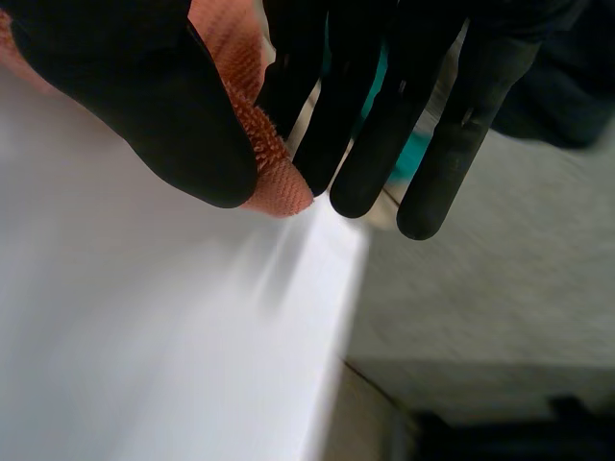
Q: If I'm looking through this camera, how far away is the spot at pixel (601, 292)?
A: 31.4 inches
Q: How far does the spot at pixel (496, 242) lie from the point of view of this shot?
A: 31.3 inches
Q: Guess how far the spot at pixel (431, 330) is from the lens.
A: 41.5 inches
